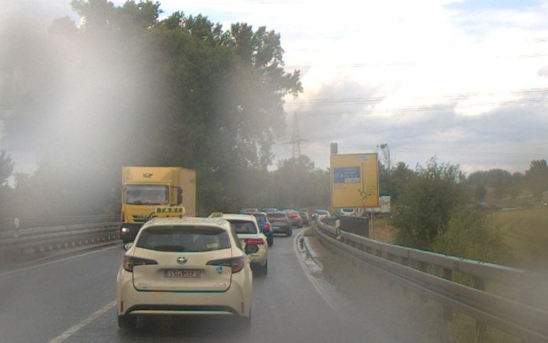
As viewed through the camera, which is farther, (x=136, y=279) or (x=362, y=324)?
(x=362, y=324)

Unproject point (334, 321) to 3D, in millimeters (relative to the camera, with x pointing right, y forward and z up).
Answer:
(875, 14625, -2057)

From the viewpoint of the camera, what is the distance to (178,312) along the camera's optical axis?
40.2ft

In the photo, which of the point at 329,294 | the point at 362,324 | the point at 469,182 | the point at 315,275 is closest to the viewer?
the point at 362,324

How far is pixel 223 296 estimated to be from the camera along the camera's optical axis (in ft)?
40.3

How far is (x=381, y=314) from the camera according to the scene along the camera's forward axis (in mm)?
14657

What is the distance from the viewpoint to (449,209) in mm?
27534

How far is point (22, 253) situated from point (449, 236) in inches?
570

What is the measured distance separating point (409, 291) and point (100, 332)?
240 inches

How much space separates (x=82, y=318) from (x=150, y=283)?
261 centimetres

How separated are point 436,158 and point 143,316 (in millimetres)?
17277

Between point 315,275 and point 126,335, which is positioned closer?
point 126,335

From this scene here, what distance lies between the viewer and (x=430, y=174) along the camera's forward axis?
27635 millimetres

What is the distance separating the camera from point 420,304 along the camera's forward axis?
15432mm

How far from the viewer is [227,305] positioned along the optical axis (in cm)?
1230

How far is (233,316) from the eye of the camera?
12.3 metres

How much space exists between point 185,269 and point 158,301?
1.62 ft

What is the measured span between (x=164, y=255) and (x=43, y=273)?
1330cm

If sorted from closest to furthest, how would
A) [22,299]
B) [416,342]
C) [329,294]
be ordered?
[416,342], [22,299], [329,294]

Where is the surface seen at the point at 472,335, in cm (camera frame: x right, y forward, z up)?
(225, 1158, -178)

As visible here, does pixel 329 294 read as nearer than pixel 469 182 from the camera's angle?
Yes

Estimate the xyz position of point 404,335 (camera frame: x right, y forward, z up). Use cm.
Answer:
(160, 1243, -191)

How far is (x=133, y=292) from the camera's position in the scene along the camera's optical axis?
1231 centimetres
